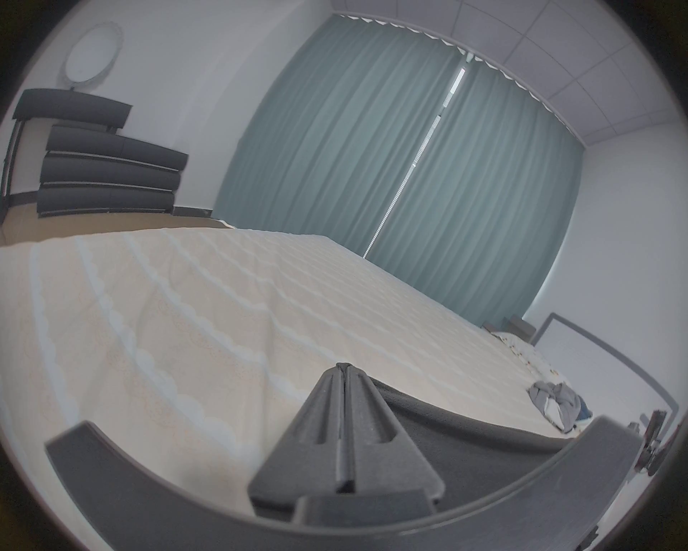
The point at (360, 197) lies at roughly 145.2 cm from the camera.
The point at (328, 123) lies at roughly 133.7 cm from the camera.
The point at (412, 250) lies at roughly 146.0 cm from the camera.
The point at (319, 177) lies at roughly 147.0 cm from the camera.
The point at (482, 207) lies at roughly 126.4 cm from the camera.
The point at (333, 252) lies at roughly 87.2 cm from the camera.
